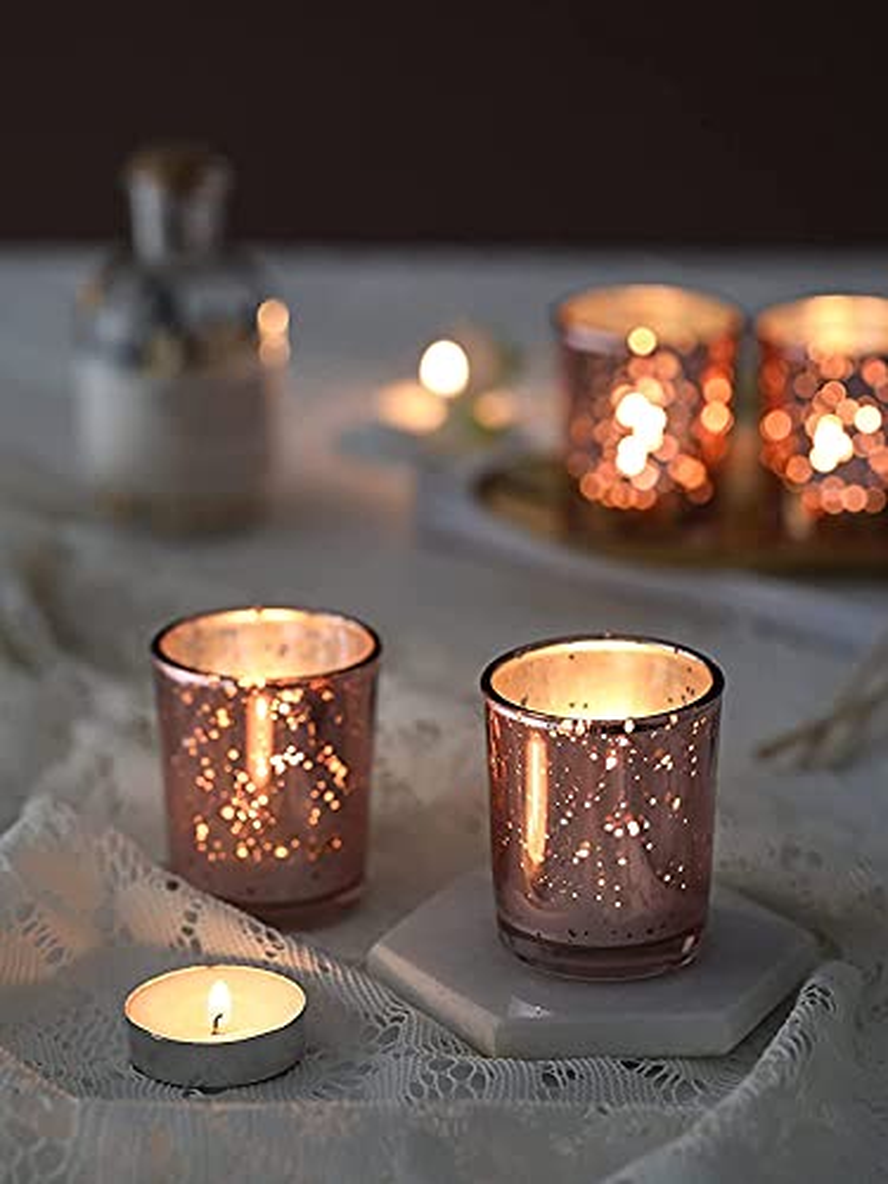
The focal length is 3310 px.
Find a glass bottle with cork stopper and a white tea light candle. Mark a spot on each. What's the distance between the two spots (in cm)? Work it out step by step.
Glass bottle with cork stopper: pixel (181, 358), depth ≈ 110.8 cm
White tea light candle: pixel (216, 1026), depth ≈ 73.3 cm
Gap in the image plane ≈ 17.8 cm
Depth gap = 110.8 − 73.3 = 37.5 cm
Straight-line distance = √(gap in the image plane² + depth gap²) = √(17.8² + 37.5²) = 41.5 cm
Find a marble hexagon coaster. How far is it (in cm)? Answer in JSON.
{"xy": [590, 1014], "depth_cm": 73.9}
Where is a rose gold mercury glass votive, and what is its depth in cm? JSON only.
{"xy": [602, 801], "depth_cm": 74.4}
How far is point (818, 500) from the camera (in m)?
1.068
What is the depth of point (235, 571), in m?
1.101
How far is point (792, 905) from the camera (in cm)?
81.0
